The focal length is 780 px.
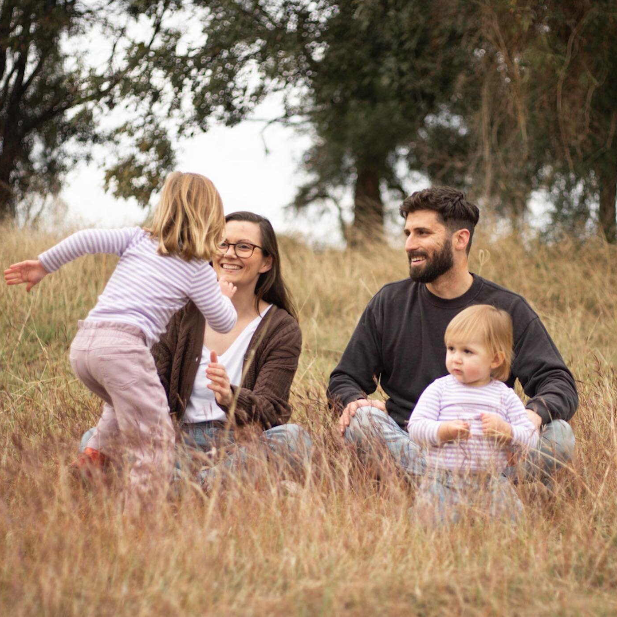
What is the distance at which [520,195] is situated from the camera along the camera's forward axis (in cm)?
1057

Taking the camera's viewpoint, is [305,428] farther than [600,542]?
Yes

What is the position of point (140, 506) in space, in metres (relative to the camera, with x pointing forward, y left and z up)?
(2.85, 0.61, -0.72)

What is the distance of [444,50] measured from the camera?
1019cm

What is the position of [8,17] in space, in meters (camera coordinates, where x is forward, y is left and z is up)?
(10.28, 3.96, 3.83)

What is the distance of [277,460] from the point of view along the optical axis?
11.5ft

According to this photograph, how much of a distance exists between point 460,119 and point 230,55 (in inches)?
248

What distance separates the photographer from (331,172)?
16158mm

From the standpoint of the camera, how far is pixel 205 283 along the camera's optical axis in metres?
3.46

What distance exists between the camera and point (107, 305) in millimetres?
3418

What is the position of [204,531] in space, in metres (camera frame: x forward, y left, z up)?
(2.64, 0.35, -0.75)

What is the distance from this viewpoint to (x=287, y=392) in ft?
13.0

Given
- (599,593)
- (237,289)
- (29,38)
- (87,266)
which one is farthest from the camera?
(29,38)

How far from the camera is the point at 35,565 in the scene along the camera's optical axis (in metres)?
2.47

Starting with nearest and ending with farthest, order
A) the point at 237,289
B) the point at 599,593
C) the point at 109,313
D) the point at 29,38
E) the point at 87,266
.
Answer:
the point at 599,593 < the point at 109,313 < the point at 237,289 < the point at 87,266 < the point at 29,38

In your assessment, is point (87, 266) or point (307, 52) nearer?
point (87, 266)

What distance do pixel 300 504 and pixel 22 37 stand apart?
352 inches

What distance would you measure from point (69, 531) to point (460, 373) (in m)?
1.75

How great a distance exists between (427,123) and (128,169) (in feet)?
23.6

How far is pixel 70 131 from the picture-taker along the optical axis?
1143 centimetres

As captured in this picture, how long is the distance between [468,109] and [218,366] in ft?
29.1

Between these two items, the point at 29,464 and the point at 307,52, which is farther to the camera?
the point at 307,52

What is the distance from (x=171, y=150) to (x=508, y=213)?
463cm
